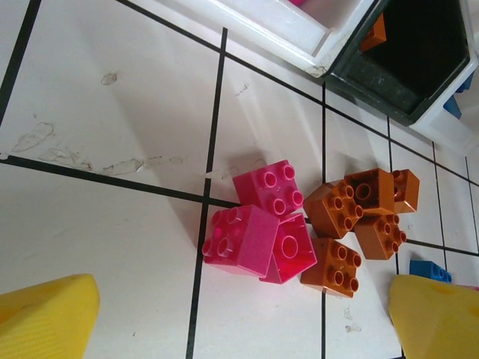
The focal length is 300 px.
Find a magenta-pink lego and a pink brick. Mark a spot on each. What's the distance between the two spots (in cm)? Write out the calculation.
Magenta-pink lego: pixel (268, 187), depth ≈ 16.6 cm
Pink brick: pixel (293, 252), depth ≈ 17.0 cm
Offset across the image ≈ 4.0 cm
Depth offset = 17.0 − 16.6 = 0.4 cm
Straight-line distance = √(offset across the image² + depth offset²) = √(4.0² + 0.4²) = 4.0 cm
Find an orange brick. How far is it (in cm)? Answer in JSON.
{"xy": [331, 209], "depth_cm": 19.8}
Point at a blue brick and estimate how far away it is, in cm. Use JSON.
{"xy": [423, 268], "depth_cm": 27.0}
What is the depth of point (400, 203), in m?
0.24
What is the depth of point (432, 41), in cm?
25.9
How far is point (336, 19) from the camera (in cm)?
18.9
